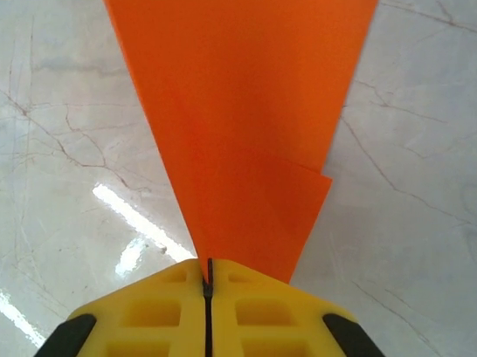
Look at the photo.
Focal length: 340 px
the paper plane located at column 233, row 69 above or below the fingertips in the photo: above
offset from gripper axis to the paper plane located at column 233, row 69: right by 0.3 in; up by 1.8 in
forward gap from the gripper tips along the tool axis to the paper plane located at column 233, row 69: 1.8 in
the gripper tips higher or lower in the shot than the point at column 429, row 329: higher
